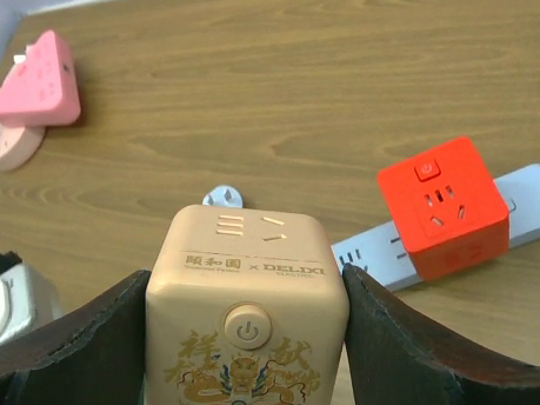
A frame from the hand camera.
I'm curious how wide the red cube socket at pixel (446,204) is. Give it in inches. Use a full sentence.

The red cube socket at pixel (446,204) measures 2.3in across.

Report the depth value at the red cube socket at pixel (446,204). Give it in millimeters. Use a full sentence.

The distance between the lens and the red cube socket at pixel (446,204) is 264mm.

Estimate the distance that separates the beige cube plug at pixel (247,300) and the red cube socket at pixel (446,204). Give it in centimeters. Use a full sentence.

As the crow flies, the beige cube plug at pixel (247,300) to the red cube socket at pixel (446,204) is 18.1cm.

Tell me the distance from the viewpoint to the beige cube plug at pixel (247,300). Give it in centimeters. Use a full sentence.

Relative to the camera, the beige cube plug at pixel (247,300) sits at a depth of 12.2cm.

